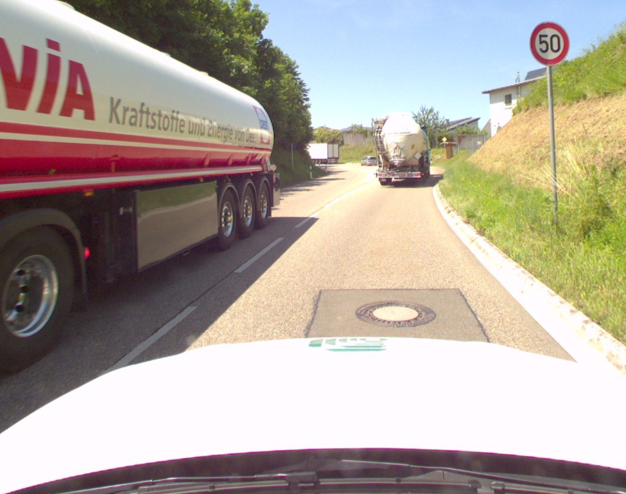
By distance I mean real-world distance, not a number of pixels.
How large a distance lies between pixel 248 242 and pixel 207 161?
1755 millimetres

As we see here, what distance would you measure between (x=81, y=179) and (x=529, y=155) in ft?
47.3

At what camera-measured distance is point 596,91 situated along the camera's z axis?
14.4 m

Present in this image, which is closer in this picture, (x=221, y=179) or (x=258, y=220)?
(x=221, y=179)

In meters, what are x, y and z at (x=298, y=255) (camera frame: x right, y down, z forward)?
(-0.19, 0.11, 7.82)

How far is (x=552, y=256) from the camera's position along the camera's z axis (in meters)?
5.51

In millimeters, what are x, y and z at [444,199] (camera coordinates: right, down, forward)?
(4149, -1465, 14926)

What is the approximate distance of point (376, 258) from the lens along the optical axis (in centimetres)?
734

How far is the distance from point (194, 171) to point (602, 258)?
5.29 metres

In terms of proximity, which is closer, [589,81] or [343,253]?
[343,253]

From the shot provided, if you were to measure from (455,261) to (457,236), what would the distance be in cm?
213

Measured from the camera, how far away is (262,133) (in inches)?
431

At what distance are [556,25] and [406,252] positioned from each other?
386 centimetres

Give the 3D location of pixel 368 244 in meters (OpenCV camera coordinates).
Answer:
(1.00, -0.06, 8.53)

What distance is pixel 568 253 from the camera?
5.44 metres

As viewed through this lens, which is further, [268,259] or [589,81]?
[589,81]

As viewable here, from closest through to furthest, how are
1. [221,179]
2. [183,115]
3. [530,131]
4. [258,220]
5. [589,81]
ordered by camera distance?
[183,115], [221,179], [258,220], [589,81], [530,131]

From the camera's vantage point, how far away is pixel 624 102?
11.6 m

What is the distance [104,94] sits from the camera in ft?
15.4

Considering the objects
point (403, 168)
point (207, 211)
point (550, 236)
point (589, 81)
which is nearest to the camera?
point (550, 236)

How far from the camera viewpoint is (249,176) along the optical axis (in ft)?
35.6

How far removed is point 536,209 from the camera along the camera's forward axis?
24.2 ft

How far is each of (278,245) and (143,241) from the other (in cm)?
319
